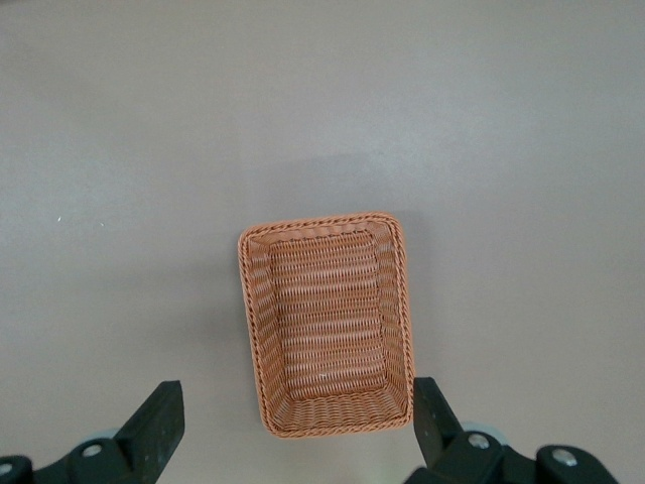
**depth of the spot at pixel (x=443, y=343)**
Around 65 cm

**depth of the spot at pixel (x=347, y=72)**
Around 60 cm

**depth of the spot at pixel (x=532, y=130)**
Around 60 cm

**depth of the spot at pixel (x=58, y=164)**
Around 63 cm

